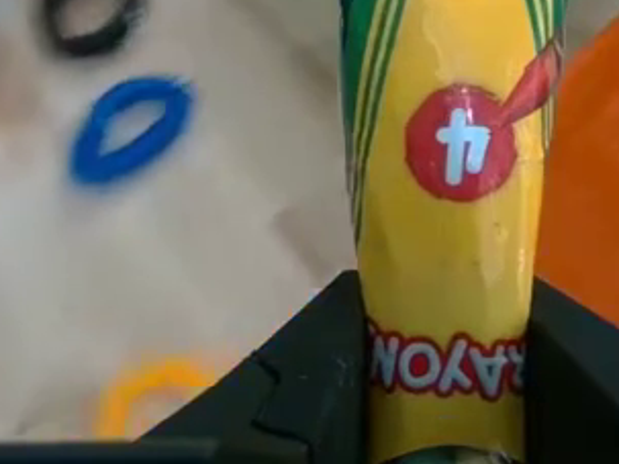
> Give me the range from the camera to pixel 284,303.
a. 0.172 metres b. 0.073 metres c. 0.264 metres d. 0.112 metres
c. 0.264 metres
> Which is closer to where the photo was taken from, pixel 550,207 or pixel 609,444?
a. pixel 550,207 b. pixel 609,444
b. pixel 609,444
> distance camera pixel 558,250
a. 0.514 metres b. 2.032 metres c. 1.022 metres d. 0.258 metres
d. 0.258 metres
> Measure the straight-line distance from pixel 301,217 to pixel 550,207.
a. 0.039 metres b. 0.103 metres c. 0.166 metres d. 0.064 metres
b. 0.103 metres
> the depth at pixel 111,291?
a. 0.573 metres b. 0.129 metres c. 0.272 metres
c. 0.272 metres
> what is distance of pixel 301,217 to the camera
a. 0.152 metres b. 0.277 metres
b. 0.277 metres
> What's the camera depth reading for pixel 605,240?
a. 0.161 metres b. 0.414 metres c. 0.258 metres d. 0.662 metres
c. 0.258 metres
